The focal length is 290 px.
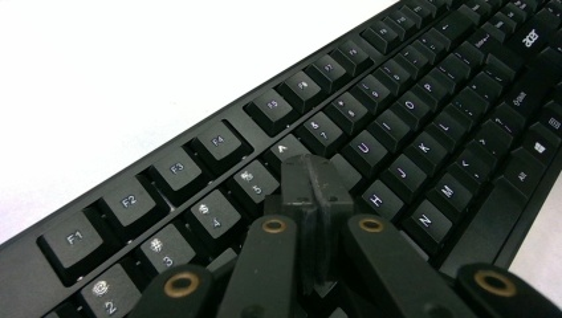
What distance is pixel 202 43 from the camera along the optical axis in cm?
16.7

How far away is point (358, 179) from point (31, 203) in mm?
130

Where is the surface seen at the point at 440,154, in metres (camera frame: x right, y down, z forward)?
(0.071, -0.002, 0.128)

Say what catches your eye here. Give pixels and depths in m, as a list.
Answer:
- keys (424, 146): 0.129 m

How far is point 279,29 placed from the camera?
182 millimetres

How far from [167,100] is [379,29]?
121mm

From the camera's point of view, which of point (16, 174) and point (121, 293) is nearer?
point (121, 293)

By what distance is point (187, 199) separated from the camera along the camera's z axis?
4.08 inches

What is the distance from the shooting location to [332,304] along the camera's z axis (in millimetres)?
80

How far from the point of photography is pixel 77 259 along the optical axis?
86 millimetres

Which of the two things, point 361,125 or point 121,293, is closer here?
point 121,293

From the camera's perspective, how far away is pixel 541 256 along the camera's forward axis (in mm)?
136

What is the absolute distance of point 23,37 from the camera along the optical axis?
0.150 metres

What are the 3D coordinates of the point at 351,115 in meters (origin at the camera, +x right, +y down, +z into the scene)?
(0.032, -0.019, 0.129)

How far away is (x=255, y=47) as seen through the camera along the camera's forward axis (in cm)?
17.2

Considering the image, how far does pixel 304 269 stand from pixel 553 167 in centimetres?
14.6

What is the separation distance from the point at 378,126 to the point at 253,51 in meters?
0.088

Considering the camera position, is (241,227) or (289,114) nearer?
(241,227)
